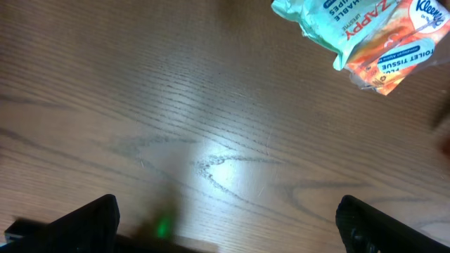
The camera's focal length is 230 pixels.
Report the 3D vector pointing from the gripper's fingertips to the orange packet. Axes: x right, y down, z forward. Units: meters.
(0.142, -0.099, 0.088)
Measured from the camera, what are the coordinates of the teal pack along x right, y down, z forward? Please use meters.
(0.084, -0.079, 0.171)
